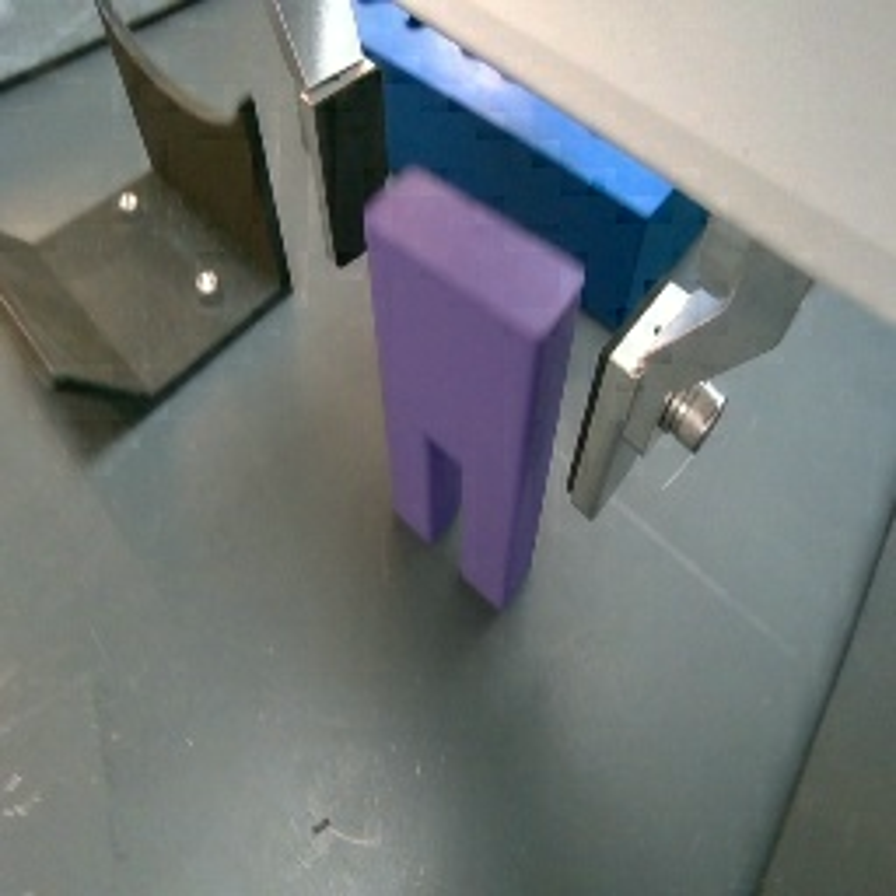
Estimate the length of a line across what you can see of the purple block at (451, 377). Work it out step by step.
Actual size ≈ 9.8 cm
Edges: (423, 537), (482, 206)
Size in the image = √((482 − 423)² + (537 − 206)²) = 336 px
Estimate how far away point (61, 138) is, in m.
0.342
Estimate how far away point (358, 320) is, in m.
0.262
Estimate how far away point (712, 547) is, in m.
0.204
